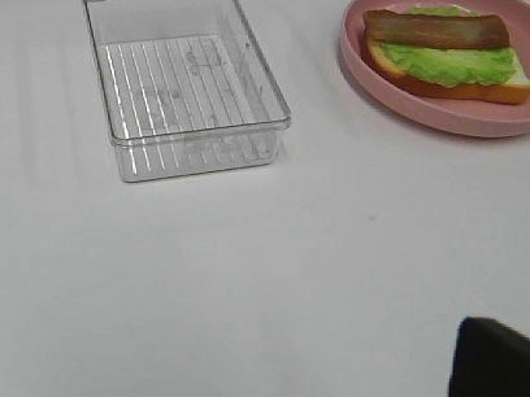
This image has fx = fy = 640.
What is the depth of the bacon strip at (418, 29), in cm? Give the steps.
Actual size ≈ 12.2 cm
Opposite edges: (366, 27), (508, 33)
Size in pixels = √((508 − 366)² + (33 − 27)²) = 142 px
Depth = focal length × actual size ÷ size in pixels = 640 × 12.2 ÷ 142 = 55.0 cm
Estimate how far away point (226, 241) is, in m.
0.444
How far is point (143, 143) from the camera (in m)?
0.459
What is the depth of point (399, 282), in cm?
42.7
